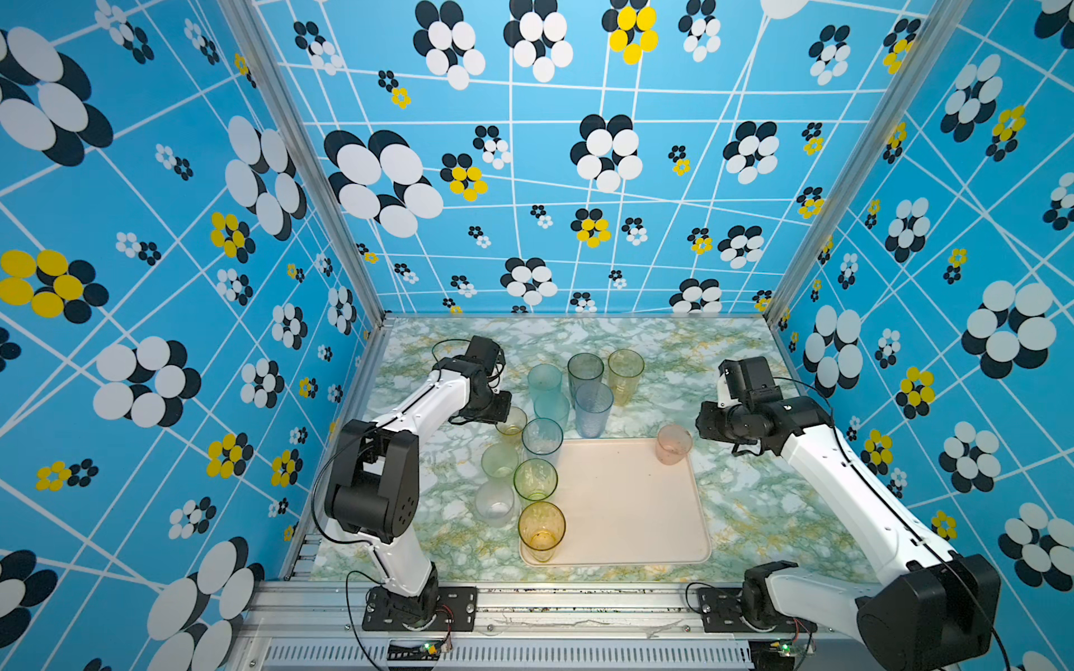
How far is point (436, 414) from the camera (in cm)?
58.0
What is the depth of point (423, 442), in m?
0.552
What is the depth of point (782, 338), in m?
1.224
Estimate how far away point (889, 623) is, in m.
0.413
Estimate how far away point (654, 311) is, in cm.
131.6
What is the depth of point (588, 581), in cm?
78.7
